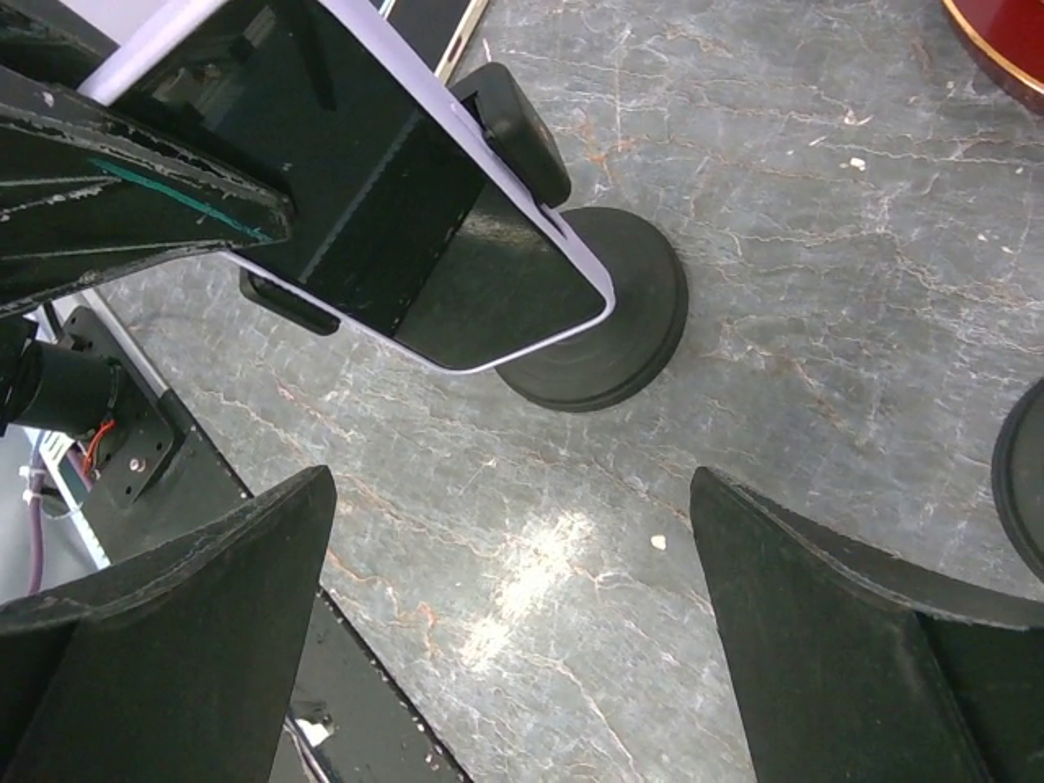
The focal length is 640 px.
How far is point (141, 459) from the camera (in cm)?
45.7
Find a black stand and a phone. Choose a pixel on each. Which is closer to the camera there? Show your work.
Black stand: at (604, 366), depth ~ 31.4 cm
Phone: at (302, 93), depth ~ 13.5 cm
Compare the depths: 13.5 < 31.4
Answer: phone
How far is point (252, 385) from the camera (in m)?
0.440
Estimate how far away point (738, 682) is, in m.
0.119
